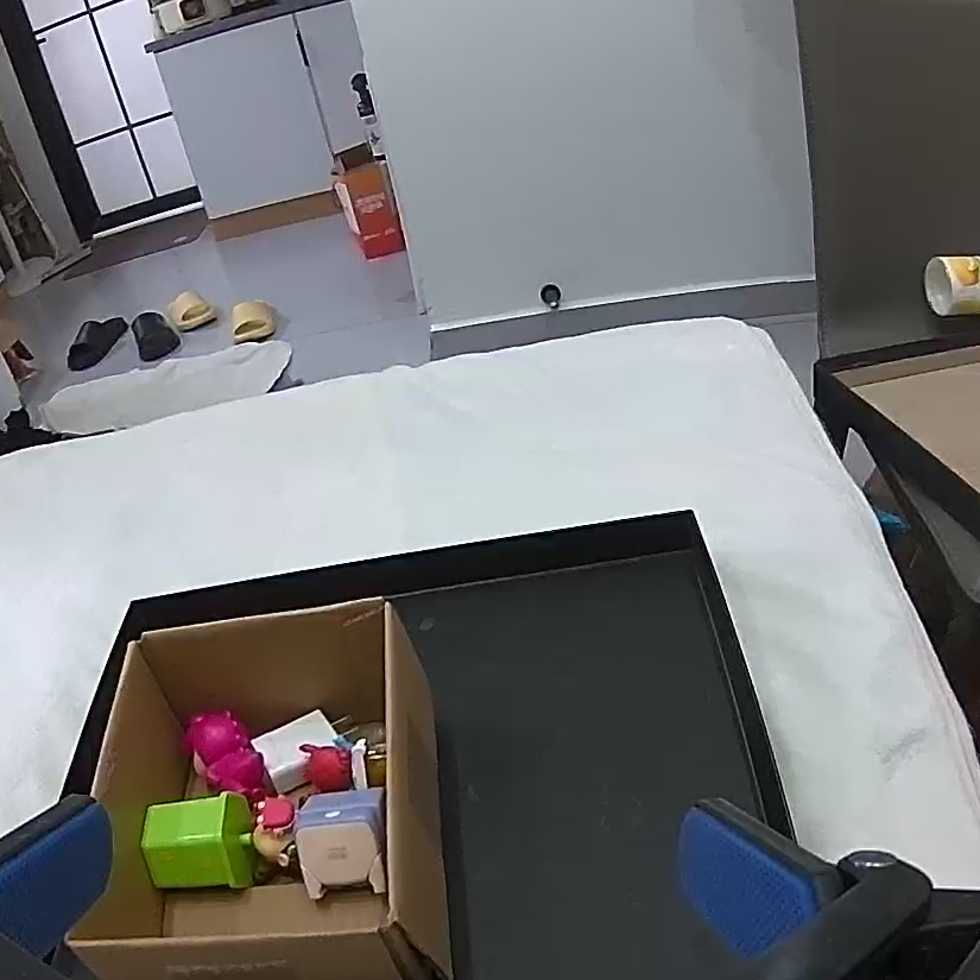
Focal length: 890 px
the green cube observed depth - 17.5 inches.
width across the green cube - 2.3 inches.
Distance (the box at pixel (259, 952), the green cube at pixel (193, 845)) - 4.1 inches.
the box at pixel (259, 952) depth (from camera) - 13.9 inches.
